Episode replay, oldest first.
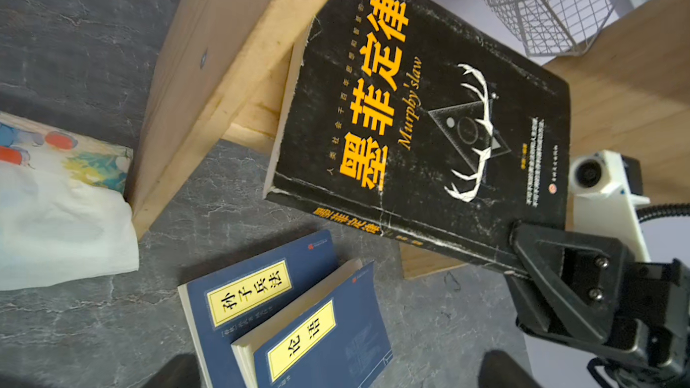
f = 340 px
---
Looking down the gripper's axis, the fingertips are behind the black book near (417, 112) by 13.2 centimeters.
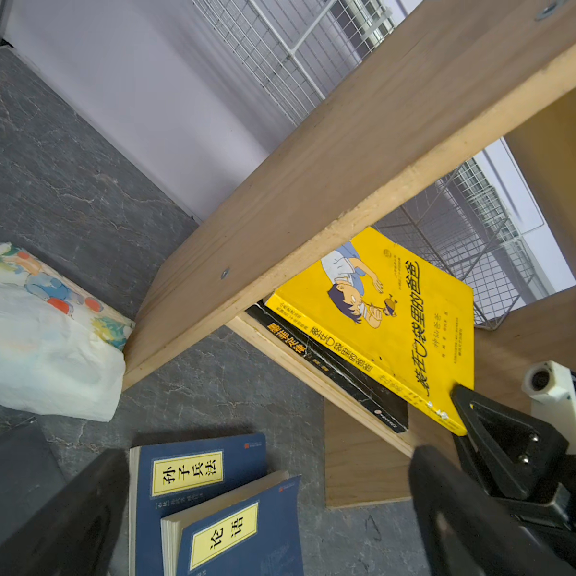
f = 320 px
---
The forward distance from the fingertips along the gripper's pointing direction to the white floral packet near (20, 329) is 16.3 centimeters.
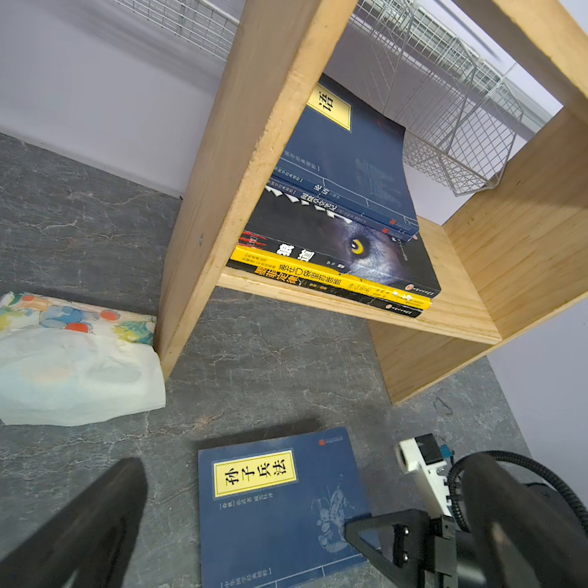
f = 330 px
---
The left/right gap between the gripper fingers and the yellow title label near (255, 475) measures 4.4 centimeters to the left.
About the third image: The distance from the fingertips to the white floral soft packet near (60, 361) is 29.8 centimeters.
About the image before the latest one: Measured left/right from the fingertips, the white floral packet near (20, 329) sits 19.6 centimeters to the left.
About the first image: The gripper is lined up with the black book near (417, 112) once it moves 5.3 centimeters to the right and 3.5 centimeters up.
